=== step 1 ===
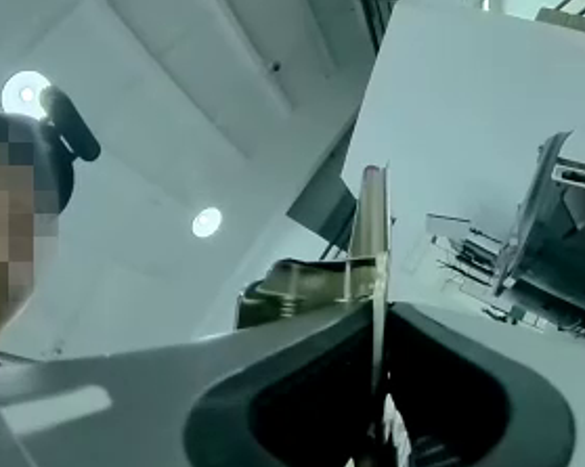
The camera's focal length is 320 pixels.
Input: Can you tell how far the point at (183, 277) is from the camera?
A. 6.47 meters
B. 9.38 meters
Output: A
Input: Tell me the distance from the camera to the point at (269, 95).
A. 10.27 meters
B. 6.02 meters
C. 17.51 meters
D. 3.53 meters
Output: B
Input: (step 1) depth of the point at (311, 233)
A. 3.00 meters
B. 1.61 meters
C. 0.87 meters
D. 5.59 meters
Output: D
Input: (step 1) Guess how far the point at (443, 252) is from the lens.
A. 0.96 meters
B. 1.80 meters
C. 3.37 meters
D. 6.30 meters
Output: C
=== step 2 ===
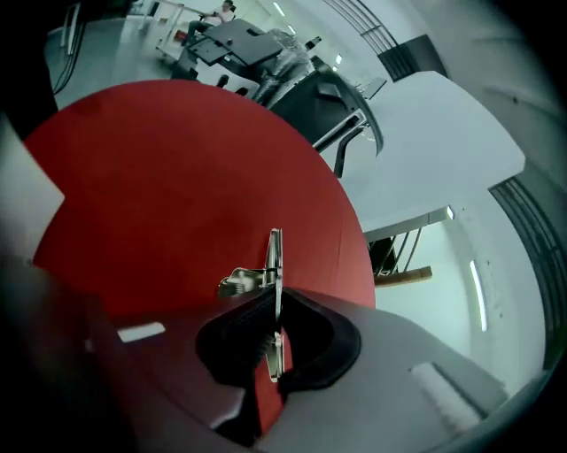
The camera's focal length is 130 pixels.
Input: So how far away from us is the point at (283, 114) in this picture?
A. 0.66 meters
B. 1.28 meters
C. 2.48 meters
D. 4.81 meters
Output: A
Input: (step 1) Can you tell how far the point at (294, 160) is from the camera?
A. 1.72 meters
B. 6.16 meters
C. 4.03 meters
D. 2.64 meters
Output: B
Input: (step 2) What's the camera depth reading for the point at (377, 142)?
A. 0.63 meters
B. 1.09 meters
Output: A
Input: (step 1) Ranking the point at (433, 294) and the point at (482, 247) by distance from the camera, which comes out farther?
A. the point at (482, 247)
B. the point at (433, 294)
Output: B
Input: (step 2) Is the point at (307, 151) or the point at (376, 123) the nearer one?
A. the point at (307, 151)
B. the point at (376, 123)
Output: A
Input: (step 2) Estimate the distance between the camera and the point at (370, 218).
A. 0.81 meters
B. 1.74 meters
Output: A
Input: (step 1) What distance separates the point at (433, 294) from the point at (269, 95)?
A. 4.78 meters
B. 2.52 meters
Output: A
